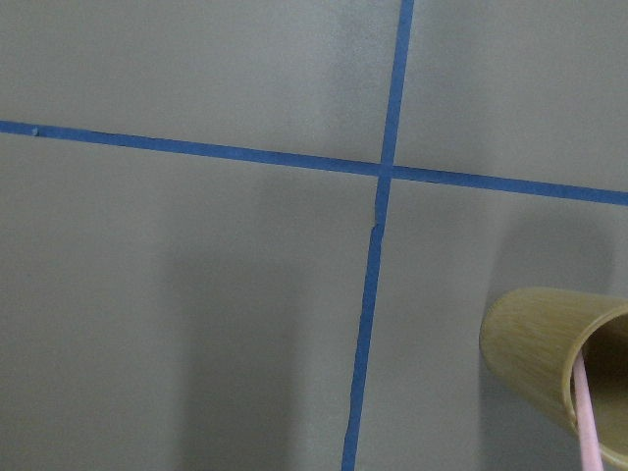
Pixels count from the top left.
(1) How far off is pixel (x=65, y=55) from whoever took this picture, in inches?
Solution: 14.7
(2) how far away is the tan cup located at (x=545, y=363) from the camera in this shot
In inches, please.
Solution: 9.5
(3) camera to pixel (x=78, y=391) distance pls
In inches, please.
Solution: 14.3
